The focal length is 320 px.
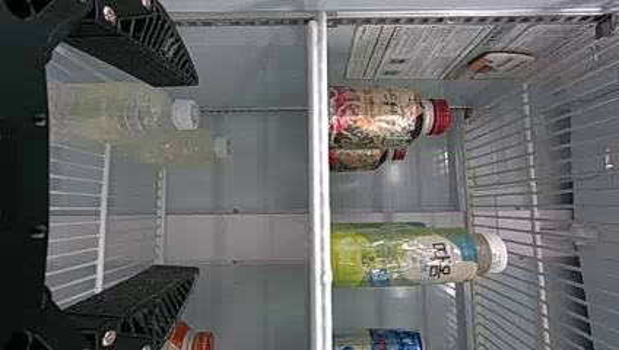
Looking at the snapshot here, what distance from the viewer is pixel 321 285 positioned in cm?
24.2

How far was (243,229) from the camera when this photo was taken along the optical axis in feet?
1.92

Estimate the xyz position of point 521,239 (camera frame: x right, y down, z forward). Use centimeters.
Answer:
(34.7, 11.1, 52.6)

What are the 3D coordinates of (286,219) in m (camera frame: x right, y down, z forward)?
(-0.051, 0.084, 0.582)

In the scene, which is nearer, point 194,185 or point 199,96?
point 199,96

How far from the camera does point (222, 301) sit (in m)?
0.58

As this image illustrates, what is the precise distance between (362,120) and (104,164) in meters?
0.34

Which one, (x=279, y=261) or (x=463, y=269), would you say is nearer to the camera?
(x=463, y=269)

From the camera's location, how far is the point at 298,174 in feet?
1.97

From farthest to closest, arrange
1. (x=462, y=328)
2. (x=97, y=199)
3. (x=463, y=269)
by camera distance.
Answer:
1. (x=462, y=328)
2. (x=97, y=199)
3. (x=463, y=269)

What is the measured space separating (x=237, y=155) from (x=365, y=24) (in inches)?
14.54

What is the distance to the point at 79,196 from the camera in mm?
367

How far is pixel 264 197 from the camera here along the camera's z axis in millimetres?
597

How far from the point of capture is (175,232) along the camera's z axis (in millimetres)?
584

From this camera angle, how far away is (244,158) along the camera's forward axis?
0.60 m

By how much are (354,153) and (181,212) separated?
35.0 cm

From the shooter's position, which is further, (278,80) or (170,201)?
(170,201)

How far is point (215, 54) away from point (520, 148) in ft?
1.54

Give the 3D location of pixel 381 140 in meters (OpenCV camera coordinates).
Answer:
(0.067, -0.033, 0.318)

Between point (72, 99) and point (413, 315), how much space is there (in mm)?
599

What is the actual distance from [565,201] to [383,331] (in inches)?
17.20

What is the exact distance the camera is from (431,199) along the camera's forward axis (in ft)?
1.97

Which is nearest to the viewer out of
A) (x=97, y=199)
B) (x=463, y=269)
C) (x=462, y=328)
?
(x=463, y=269)
